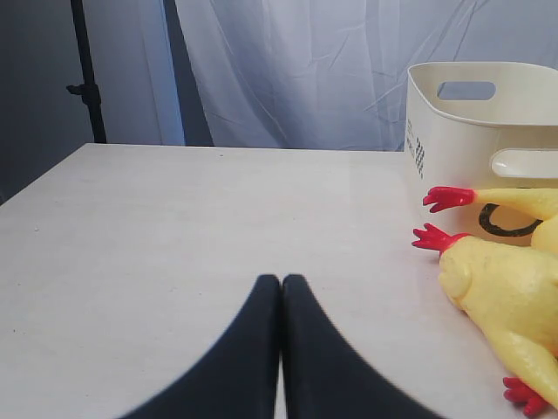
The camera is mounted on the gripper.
Report the point-to-point distance between the dark stand @ (x=91, y=91) and the chickens @ (x=506, y=289). (Unit: millimetres) Just the number.
747
Is the distance from the camera to the dark stand @ (x=91, y=91) greater than the distance to the point at (x=455, y=249)? (Y/N)
Y
Need the farther of the chickens @ (x=506, y=289) and the point at (x=174, y=258) from the camera.
point at (x=174, y=258)
For the point at (x=202, y=144) and the point at (x=219, y=295), which is farther from the camera?
point at (x=202, y=144)
Determine the distance from the point at (x=207, y=326) to the point at (x=455, y=249). (Unit: millimetres) Just the number.
216
what depth is the point at (x=302, y=261) at
(Unit: millimetres) Just the number.
440
Assess if the point at (x=462, y=229) is at a larger distance from the camera than the point at (x=207, y=326). (Y/N)
Y
